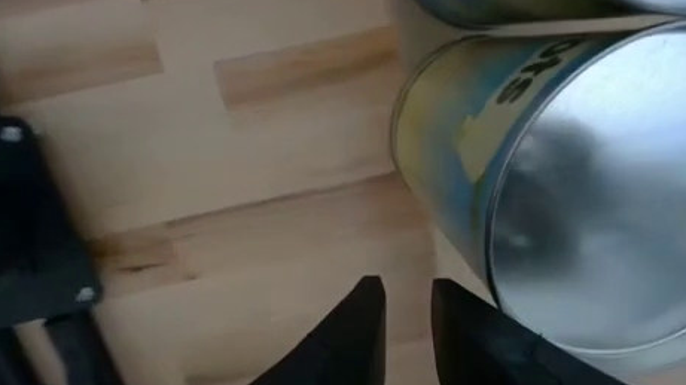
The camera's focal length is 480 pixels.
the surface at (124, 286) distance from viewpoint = 342mm
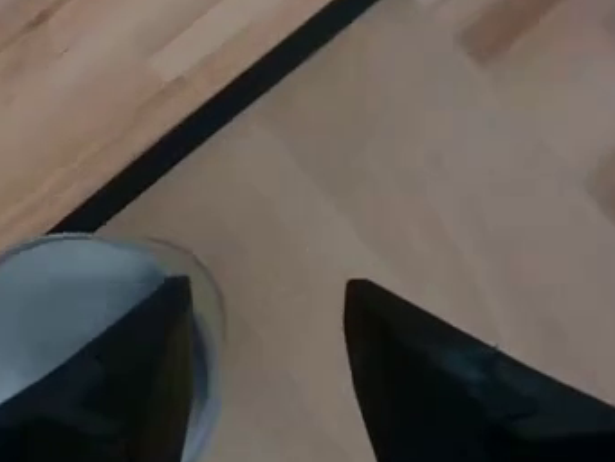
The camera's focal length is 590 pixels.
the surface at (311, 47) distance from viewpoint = 205mm
